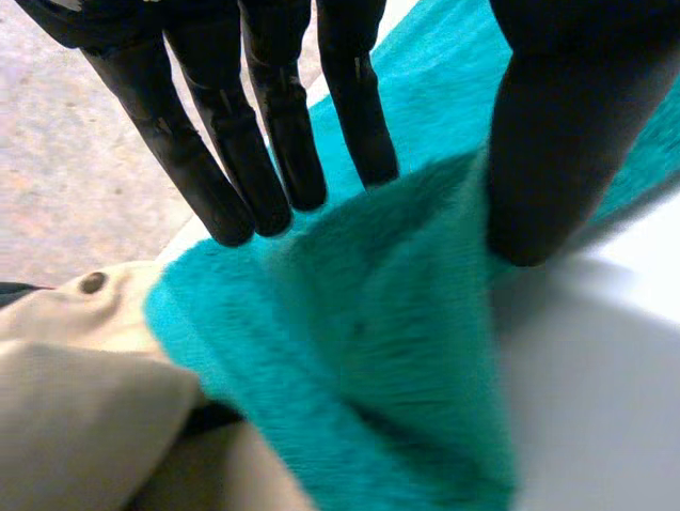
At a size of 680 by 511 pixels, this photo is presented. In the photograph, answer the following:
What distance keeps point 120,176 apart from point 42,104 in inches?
4.82

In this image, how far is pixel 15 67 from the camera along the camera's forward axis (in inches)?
20.32

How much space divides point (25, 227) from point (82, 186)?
0.089m

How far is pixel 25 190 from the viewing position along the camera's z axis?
546 millimetres

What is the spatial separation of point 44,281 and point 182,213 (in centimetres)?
20.6

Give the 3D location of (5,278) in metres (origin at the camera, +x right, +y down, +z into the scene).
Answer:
(-0.447, 0.031, 0.557)

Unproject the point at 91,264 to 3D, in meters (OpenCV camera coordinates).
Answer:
(-0.356, 0.013, 0.596)

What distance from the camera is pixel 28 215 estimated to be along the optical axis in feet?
1.815

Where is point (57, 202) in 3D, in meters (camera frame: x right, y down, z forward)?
(-0.383, -0.071, 0.564)

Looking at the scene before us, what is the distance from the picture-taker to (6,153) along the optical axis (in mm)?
530

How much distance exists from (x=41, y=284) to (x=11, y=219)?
3.69 inches

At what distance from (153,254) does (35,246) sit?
0.147 meters

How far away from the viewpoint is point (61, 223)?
0.571 metres

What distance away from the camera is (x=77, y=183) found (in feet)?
1.870

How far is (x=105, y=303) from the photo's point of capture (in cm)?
23.3

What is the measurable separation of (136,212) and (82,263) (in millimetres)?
102

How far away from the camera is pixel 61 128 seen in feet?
1.801

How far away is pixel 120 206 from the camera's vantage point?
599 millimetres
